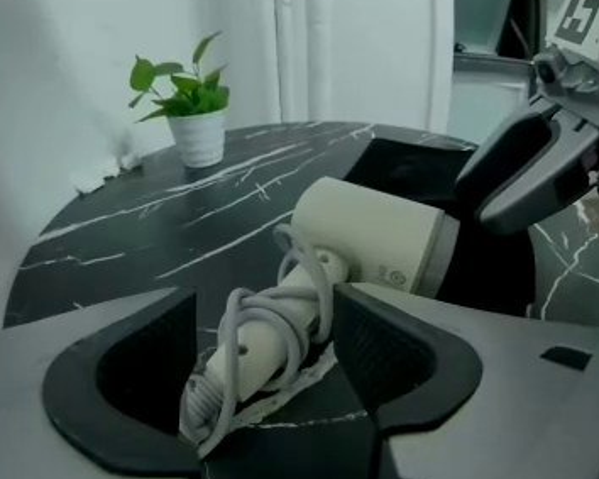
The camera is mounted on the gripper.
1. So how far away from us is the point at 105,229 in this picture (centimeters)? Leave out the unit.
26.5
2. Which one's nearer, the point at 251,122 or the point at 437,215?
point at 437,215
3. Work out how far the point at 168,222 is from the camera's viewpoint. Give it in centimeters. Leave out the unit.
28.4
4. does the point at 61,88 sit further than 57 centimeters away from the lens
Nope.
